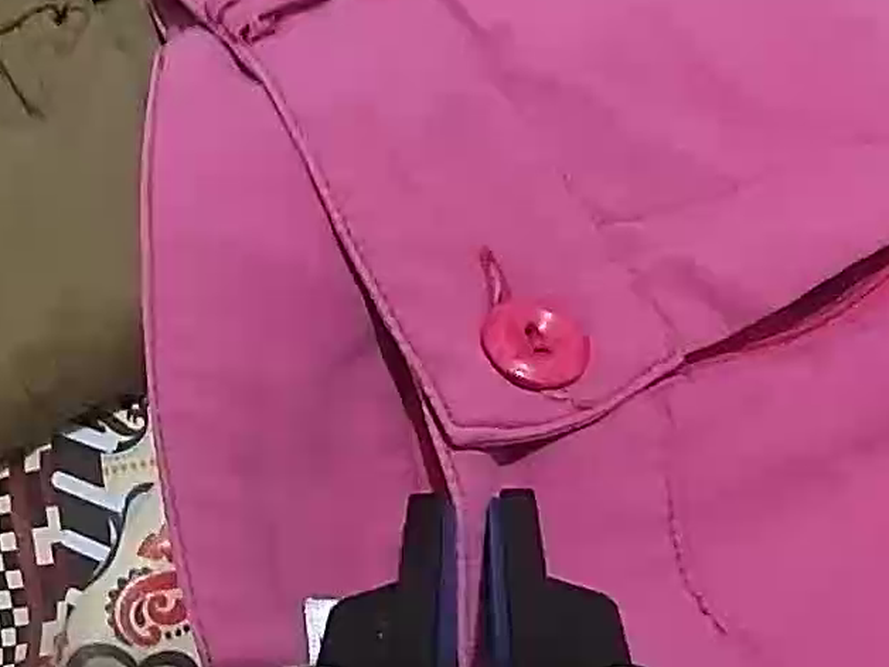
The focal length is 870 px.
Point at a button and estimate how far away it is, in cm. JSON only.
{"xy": [534, 344], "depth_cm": 12.7}
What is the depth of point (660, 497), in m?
0.124
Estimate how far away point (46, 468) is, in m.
0.135
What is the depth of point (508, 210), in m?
0.141
